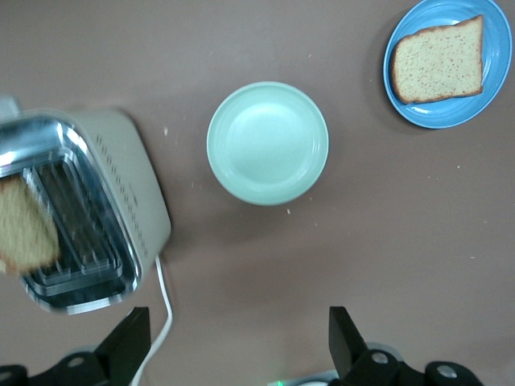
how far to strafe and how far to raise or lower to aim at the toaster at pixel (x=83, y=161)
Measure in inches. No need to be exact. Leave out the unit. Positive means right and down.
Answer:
[-8, -3]
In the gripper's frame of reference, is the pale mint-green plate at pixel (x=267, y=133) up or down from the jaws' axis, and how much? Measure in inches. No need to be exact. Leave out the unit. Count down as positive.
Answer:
-5
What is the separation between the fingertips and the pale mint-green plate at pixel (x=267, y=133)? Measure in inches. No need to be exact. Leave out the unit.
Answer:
16
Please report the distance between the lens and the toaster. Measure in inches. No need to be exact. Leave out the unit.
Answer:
14
